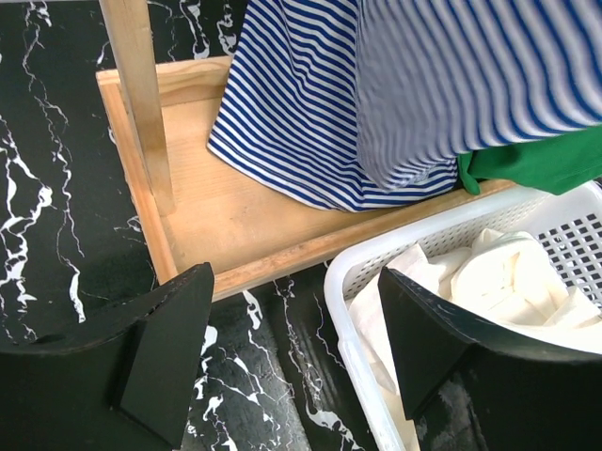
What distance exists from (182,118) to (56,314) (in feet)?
0.748

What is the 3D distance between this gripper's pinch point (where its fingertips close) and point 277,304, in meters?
0.222

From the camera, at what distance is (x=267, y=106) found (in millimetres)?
366

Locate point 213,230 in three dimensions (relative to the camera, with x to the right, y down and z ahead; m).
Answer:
(-0.089, 0.002, 0.366)

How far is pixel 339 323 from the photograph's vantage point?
0.858 feet

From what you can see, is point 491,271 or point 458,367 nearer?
point 458,367

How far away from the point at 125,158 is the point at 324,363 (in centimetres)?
26.3

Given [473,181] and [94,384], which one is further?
[473,181]

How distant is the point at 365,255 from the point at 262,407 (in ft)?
0.549

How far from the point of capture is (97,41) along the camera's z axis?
0.413 m

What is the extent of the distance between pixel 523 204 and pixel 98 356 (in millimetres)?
417

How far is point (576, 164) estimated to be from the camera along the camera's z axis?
0.998 ft

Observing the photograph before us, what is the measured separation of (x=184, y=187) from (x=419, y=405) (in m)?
0.324

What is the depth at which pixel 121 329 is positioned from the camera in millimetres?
81

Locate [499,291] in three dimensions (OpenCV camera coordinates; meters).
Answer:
(0.175, 0.056, 0.324)

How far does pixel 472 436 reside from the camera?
7.4cm

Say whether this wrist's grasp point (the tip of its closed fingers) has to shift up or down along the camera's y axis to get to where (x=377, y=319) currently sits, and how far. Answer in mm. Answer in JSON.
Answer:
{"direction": "down", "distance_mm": 54}

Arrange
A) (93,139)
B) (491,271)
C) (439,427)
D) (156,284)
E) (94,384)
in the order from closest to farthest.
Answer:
(94,384)
(439,427)
(491,271)
(156,284)
(93,139)

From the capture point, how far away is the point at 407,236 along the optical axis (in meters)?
0.310

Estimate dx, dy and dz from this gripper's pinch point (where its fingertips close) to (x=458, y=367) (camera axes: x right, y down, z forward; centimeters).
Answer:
(3.6, 1.1, -7.1)

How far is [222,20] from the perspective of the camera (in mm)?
475

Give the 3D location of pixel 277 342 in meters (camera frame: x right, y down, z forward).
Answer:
(-0.024, 0.109, 0.350)

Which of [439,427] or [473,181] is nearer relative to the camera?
[439,427]

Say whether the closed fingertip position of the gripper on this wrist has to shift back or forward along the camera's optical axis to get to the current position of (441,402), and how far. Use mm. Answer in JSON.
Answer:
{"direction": "back", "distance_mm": 61}

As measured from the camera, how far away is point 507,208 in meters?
0.360

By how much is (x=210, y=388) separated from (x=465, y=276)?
0.239 meters

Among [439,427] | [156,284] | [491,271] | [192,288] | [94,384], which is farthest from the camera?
[156,284]
